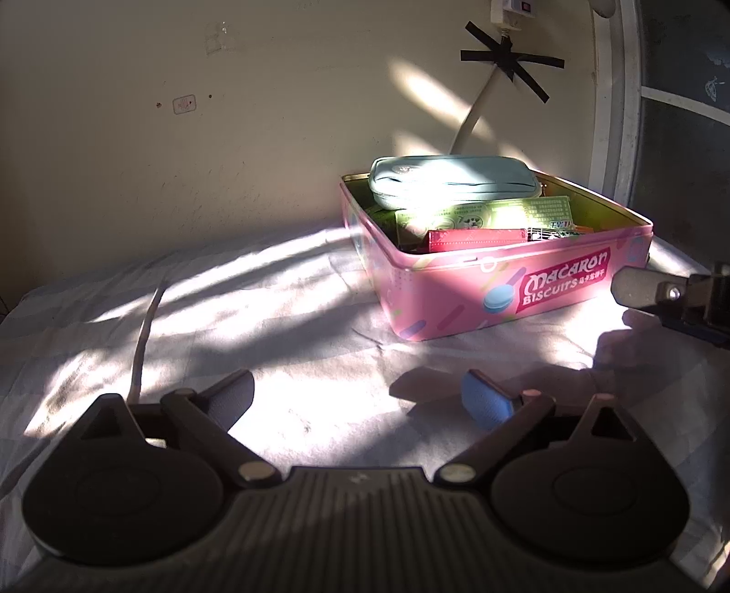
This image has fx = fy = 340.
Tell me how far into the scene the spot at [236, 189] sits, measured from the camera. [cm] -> 46.1
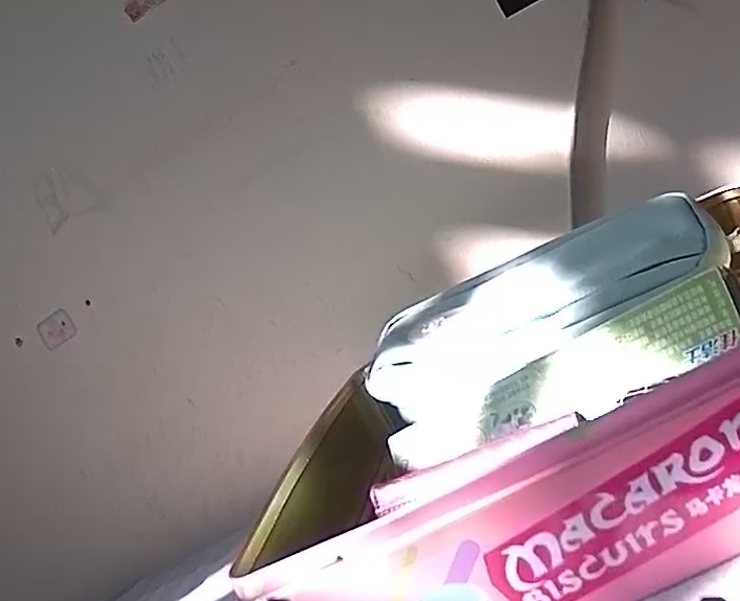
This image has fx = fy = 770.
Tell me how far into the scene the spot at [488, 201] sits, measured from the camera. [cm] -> 54.3
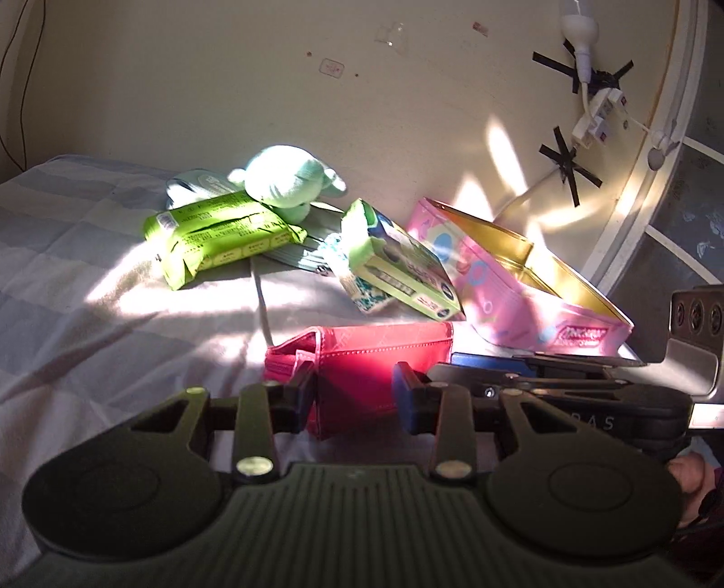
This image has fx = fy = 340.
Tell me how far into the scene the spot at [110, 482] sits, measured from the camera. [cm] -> 4.5
